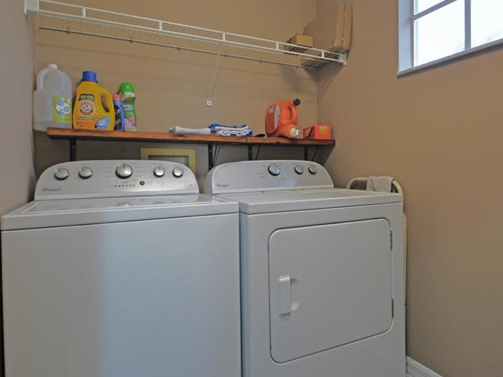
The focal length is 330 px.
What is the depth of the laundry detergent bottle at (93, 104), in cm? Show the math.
Edge pixels: (93, 71), (93, 130)
Actual size ~ 28.3 cm
Apparent size = 130 - 71 = 59 px
Distance from the camera = focal length * actual size / apparent size = 330 * 28.3 / 59 = 158.3 cm
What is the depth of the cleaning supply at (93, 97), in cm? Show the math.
Edge pixels: (92, 71), (92, 130)
Actual size ~ 28.3 cm
Apparent size = 130 - 71 = 59 px
Distance from the camera = focal length * actual size / apparent size = 330 * 28.3 / 59 = 158.3 cm
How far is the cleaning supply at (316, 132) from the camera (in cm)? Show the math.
Edge pixels: (303, 132), (332, 132)
Actual size ~ 19.2 cm
Apparent size = 332 - 303 = 29 px
Distance from the camera = focal length * actual size / apparent size = 330 * 19.2 / 29 = 218.5 cm
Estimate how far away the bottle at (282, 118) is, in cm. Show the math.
Edge pixels: (287, 100), (287, 138)
Actual size ~ 24.3 cm
Apparent size = 138 - 100 = 38 px
Distance from the camera = focal length * actual size / apparent size = 330 * 24.3 / 38 = 211.0 cm
